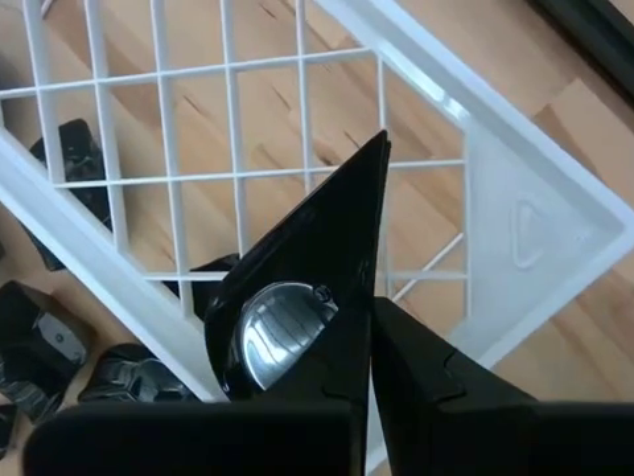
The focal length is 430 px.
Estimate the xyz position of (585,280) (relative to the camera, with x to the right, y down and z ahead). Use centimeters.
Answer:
(7.7, 1.2, 12.1)

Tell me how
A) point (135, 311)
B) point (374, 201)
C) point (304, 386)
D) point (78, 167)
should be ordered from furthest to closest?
point (78, 167)
point (135, 311)
point (374, 201)
point (304, 386)

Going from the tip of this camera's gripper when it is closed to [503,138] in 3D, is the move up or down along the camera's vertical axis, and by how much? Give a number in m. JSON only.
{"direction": "up", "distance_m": 0.049}

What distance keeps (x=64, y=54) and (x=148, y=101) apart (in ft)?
0.253

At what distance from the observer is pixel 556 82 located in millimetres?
250

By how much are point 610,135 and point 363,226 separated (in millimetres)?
216

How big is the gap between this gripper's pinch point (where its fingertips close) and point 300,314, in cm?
2.2

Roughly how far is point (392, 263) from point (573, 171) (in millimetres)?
173

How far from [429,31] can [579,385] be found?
24.4 cm

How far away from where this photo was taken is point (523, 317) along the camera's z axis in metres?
0.132

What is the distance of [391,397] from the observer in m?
0.081

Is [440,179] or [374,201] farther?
[440,179]

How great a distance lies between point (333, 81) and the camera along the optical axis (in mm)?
280

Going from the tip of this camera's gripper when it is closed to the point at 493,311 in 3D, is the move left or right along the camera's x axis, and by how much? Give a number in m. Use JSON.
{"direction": "right", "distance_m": 0.043}

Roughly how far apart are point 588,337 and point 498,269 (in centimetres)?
18.1

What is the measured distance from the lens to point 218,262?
301 mm

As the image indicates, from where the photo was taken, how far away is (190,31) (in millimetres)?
298

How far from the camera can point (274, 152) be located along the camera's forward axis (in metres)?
0.296

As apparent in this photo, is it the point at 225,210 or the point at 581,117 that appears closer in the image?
the point at 581,117

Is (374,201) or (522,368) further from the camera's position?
(522,368)

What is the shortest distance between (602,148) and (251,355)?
24.2 centimetres

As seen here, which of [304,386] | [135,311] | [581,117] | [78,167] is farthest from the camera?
[78,167]

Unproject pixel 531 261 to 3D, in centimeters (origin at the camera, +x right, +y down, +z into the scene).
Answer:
(6.8, 0.7, 13.3)

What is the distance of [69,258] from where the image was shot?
0.520 feet

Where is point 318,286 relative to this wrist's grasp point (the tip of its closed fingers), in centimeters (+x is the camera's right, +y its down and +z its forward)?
(-1.3, -0.6, 1.1)

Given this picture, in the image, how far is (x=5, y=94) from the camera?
16.5 cm

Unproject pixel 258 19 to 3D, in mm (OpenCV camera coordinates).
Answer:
(-39, -145, 286)
